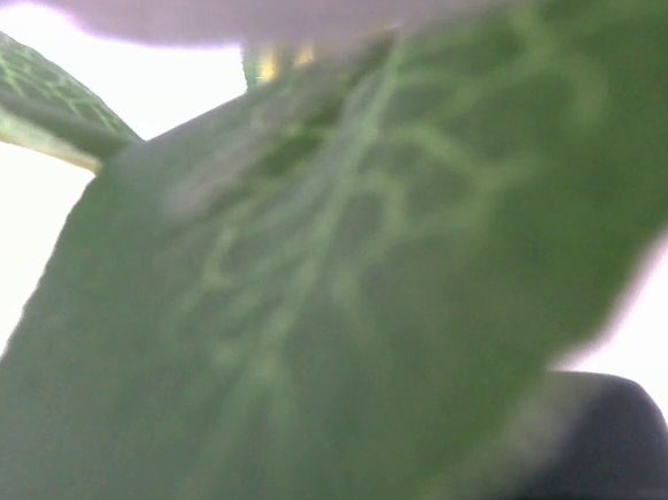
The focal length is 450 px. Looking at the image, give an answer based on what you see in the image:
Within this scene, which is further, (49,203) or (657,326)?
(49,203)

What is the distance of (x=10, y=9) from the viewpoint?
7.06 inches

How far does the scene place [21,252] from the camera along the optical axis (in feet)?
0.806

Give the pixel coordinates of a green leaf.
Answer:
(317, 294)

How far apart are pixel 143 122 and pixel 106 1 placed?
0.142 feet

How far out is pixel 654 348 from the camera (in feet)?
0.453

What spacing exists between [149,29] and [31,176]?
106 mm

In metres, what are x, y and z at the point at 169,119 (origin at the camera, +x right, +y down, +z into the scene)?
(-0.063, -0.050, 0.173)

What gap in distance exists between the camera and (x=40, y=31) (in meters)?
0.178

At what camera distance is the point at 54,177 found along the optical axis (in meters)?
0.211

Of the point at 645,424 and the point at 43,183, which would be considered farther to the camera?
the point at 43,183

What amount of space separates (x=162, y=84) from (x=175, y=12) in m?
0.026

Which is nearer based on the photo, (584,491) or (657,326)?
(584,491)

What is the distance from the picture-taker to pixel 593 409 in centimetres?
3.2

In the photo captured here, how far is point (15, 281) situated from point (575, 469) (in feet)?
0.996

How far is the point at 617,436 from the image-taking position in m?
0.031

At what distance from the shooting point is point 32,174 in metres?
0.216

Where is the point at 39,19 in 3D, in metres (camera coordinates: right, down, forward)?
(-0.115, -0.091, 0.177)
